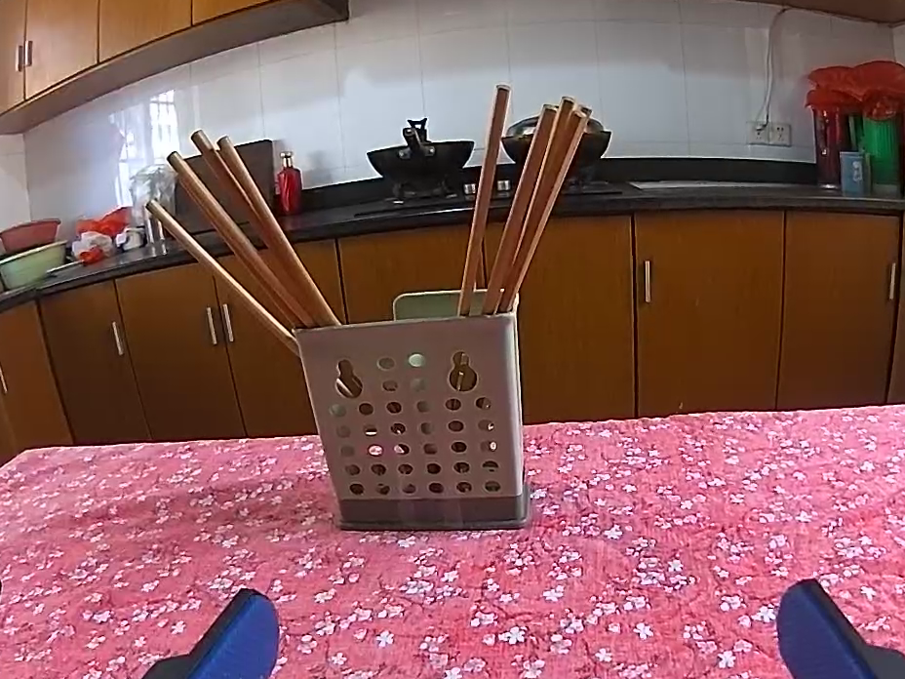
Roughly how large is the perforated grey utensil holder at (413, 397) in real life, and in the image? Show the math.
True span ~ 15.6 cm
Edges: (404, 295), (420, 527)
Span in pixels = sqrt((420 - 404)**2 + (527 - 295)**2) = 233 px
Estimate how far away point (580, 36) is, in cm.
174.4
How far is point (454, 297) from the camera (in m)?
0.386
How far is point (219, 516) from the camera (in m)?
0.414
